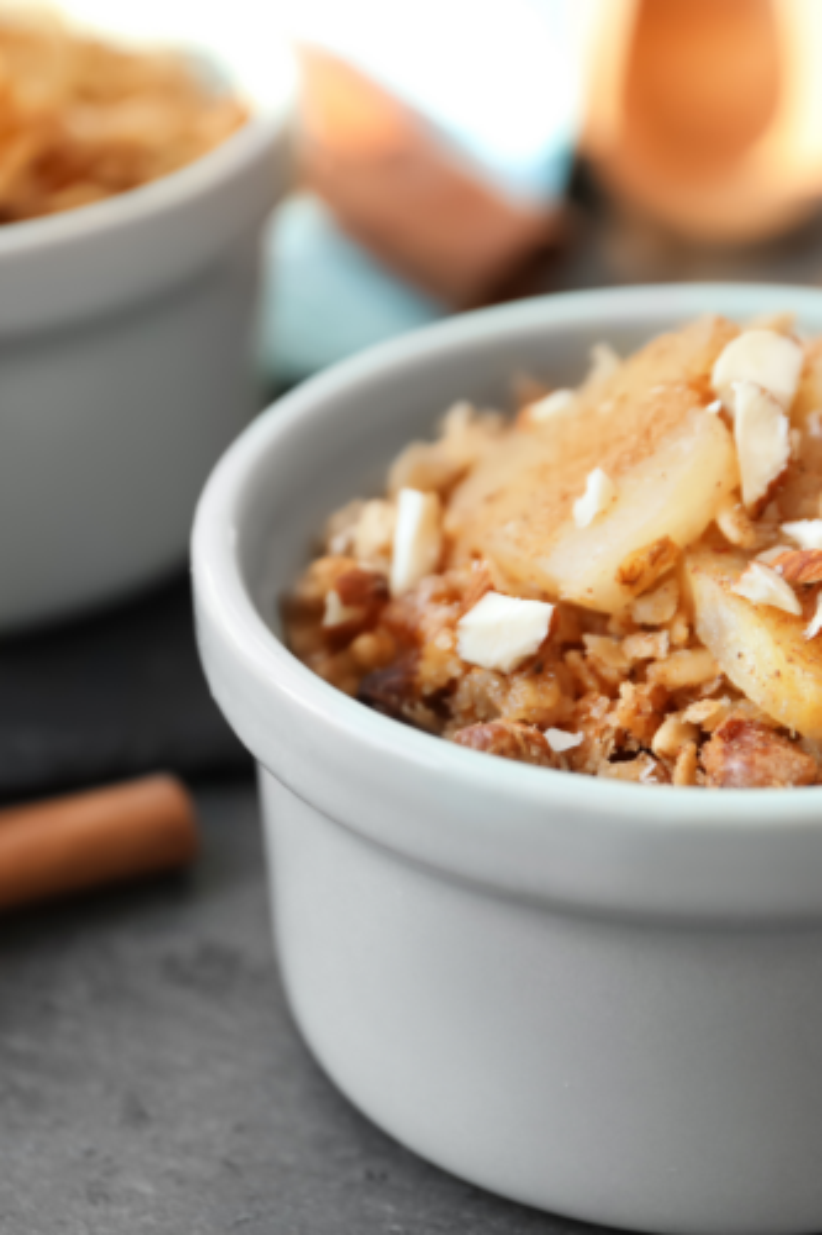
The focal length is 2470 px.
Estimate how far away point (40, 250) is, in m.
0.31
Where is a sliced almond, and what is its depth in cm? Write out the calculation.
Position in the image: (759, 440)
Edge pixels: (754, 384), (761, 500)
Apparent size = √((761 - 754)² + (500 - 384)²) = 116 px
Real size ≈ 1.1 cm
Distance = focal length × real size / apparent size = 2470 × 1.1 / 116 = 23.4 cm
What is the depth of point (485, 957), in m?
0.22
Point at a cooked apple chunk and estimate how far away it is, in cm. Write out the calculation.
Position in the image: (638, 517)
Edge pixels: (457, 554), (731, 443)
Apparent size = √((731 - 457)² + (554 - 443)²) = 296 px
Real size ≈ 2.9 cm
Distance = focal length × real size / apparent size = 2470 × 2.9 / 296 = 24.2 cm
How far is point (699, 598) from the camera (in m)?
0.23
